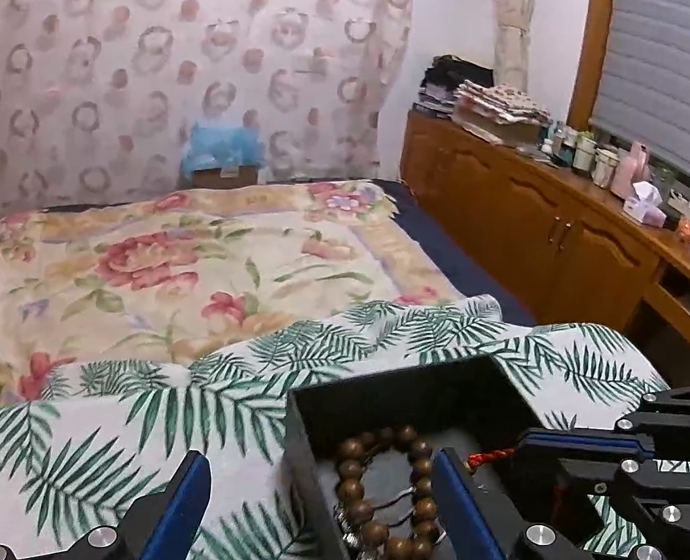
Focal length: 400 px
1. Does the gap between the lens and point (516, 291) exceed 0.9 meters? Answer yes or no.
yes
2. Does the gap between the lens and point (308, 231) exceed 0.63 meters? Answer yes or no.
yes
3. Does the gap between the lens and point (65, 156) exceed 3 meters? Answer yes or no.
no
